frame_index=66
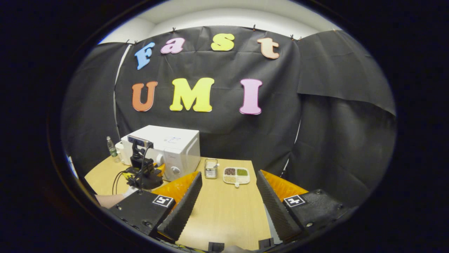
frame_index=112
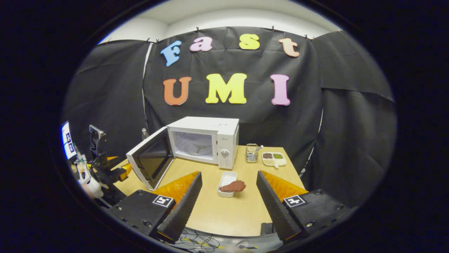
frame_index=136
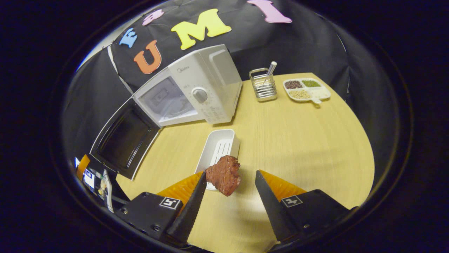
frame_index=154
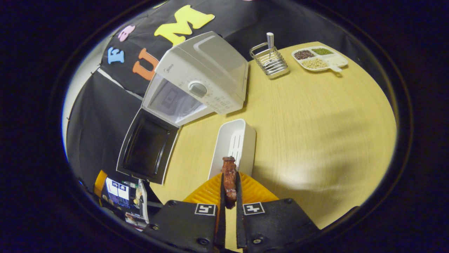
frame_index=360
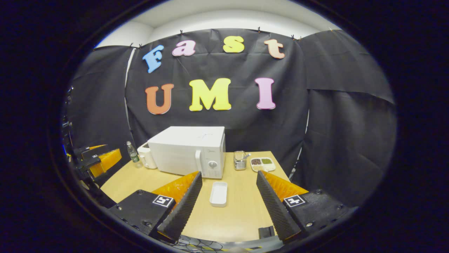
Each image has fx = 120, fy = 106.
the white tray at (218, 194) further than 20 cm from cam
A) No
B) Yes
B)
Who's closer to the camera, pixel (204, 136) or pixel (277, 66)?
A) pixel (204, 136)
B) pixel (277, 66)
A)
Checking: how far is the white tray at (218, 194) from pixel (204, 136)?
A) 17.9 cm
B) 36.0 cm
B)
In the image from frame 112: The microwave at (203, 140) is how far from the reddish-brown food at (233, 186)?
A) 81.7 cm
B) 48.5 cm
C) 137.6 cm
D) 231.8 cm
B)
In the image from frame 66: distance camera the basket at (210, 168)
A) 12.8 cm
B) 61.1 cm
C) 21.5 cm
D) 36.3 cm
B)
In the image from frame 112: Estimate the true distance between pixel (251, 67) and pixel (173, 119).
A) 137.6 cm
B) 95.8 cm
B)
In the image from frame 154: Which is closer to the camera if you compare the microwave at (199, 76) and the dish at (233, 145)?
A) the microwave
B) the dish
A)
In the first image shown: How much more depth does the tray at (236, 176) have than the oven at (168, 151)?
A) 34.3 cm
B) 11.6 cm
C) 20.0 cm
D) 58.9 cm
C)
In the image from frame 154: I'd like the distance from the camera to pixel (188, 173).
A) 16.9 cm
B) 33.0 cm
B)
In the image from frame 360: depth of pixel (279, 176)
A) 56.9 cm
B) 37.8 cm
A)
